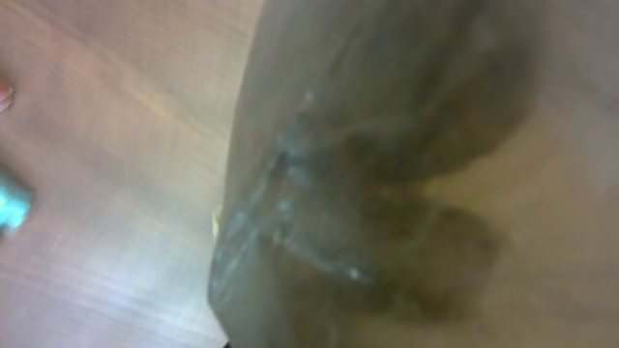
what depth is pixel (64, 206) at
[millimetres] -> ~268mm.
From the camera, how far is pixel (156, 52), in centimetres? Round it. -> ~25cm.
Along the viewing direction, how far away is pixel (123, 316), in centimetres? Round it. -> ~29cm.
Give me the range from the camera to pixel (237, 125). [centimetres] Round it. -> ~27cm.
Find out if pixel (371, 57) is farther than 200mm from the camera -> Yes.
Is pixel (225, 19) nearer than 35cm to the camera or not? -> Yes.
